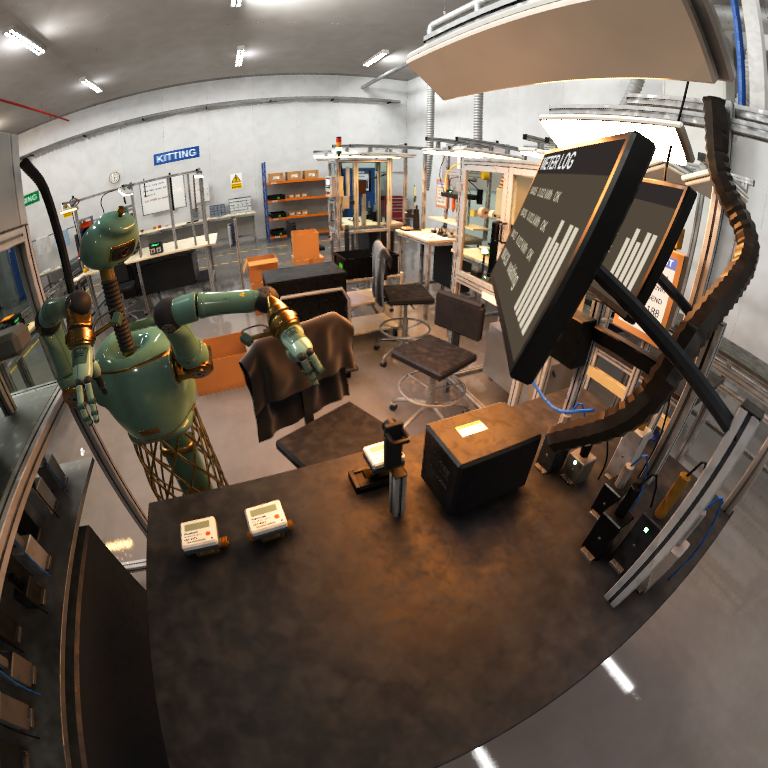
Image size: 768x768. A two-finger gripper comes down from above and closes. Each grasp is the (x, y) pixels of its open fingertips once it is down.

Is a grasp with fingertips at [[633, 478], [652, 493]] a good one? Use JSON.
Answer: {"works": true}

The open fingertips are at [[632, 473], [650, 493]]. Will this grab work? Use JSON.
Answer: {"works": true}

